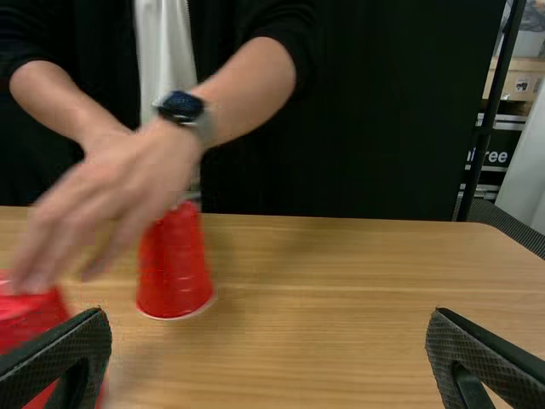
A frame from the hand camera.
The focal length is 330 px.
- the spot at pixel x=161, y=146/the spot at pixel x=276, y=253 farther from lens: The spot at pixel x=276, y=253
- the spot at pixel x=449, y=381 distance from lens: 8.3 cm
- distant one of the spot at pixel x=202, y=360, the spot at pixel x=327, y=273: The spot at pixel x=327, y=273
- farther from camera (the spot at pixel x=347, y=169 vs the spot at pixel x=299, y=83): The spot at pixel x=347, y=169
